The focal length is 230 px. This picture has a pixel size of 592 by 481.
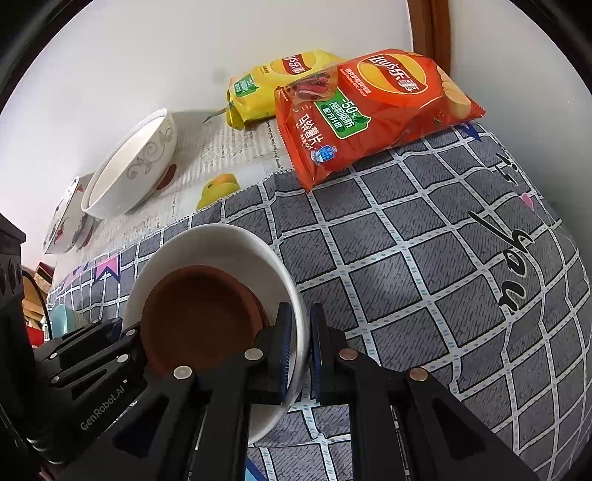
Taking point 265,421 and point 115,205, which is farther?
point 115,205

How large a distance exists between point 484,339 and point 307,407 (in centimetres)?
10.7

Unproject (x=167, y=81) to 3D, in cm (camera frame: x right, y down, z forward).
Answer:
(-22.0, -28.1, 24.8)

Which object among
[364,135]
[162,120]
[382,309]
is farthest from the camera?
[162,120]

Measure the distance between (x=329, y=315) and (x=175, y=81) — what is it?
1.335 feet

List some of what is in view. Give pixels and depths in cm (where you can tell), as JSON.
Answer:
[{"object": "floral bowl", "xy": [67, 218]}, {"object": "brown dish", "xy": [200, 315], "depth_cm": 11.2}]

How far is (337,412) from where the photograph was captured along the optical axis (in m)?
0.10

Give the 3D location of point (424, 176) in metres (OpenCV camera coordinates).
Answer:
(0.104, -0.064, 0.164)

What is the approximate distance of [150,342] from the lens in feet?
0.33

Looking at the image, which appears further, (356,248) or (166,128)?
(166,128)

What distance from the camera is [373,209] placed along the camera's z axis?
162mm

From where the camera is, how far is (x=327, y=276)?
147 mm

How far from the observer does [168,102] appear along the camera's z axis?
11.04 inches

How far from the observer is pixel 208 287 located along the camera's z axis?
0.369ft

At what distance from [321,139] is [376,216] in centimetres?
7.0

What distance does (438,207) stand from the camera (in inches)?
5.81

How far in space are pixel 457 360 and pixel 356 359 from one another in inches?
2.72

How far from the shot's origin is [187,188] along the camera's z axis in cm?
23.2
